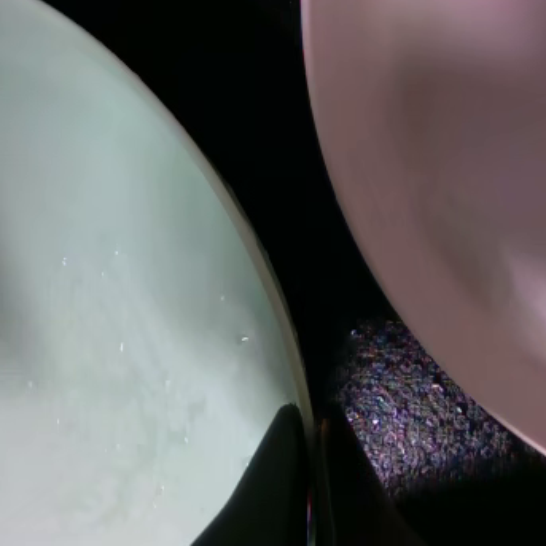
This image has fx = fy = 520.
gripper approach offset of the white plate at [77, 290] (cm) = 3.3
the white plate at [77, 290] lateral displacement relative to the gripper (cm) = left by 5.2
